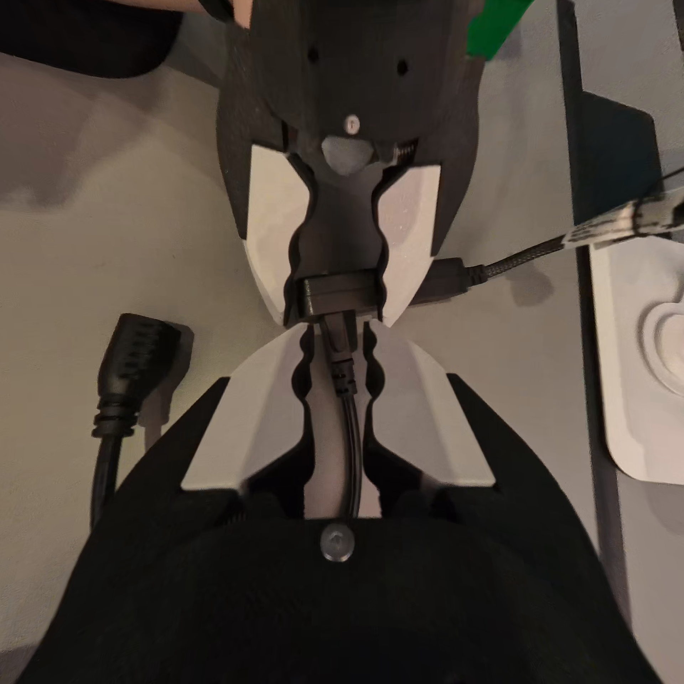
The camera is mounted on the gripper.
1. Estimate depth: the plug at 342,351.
18.0 cm.
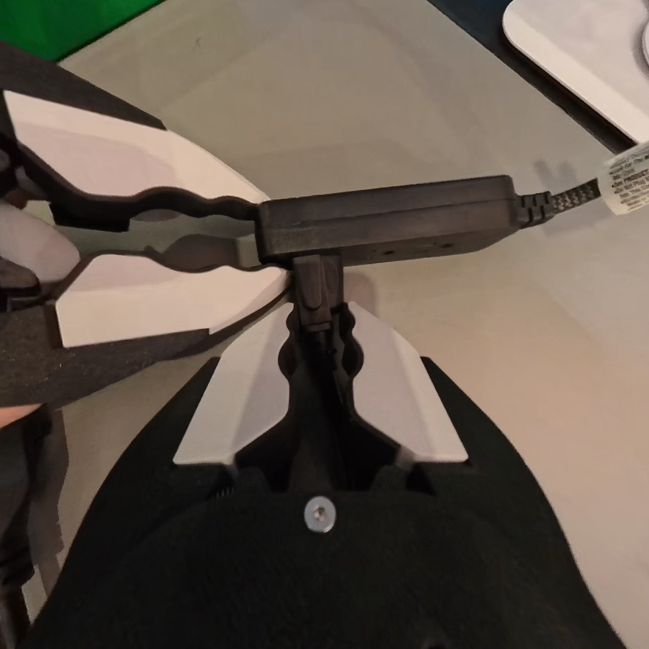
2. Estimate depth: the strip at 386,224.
11.5 cm.
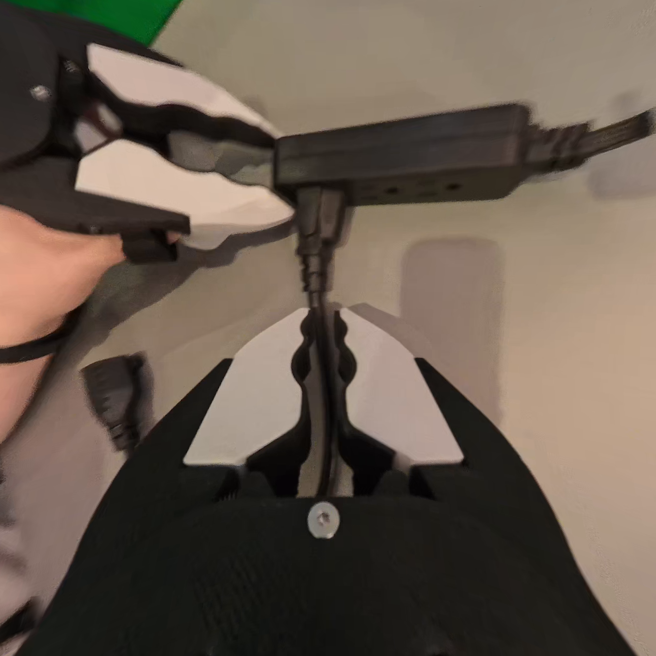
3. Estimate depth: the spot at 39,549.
23.9 cm.
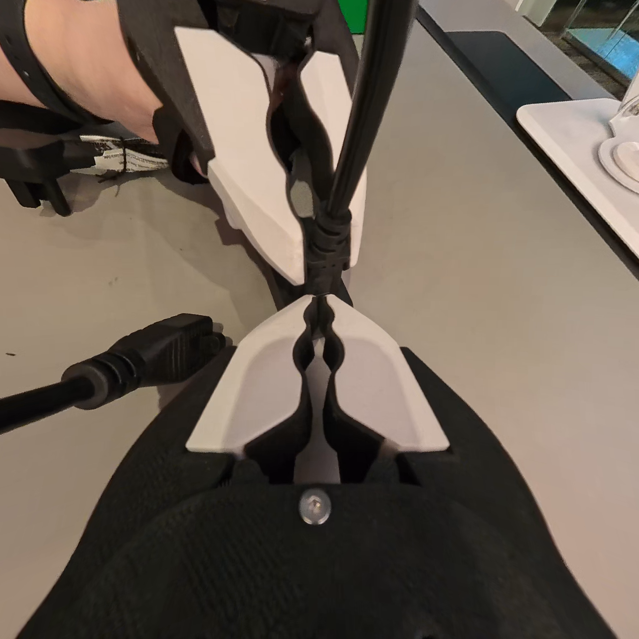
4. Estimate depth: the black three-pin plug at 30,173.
15.8 cm.
